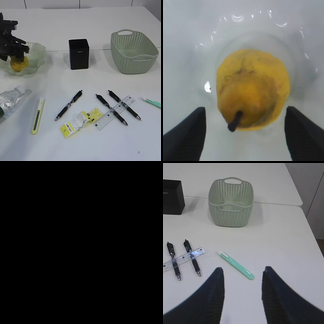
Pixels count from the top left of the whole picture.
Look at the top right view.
Which way in the onboard image, up or down, gets the tool pointing at the yellow pear near (253,88)?
=> Shift up.
How much left-right adjustment before the fingers are lined up with the yellow pear near (253,88)?
=> Maybe 5 mm to the right.
What's the z-distance of the yellow pear near (253,88) from the camera?
=> 105 mm from the camera.
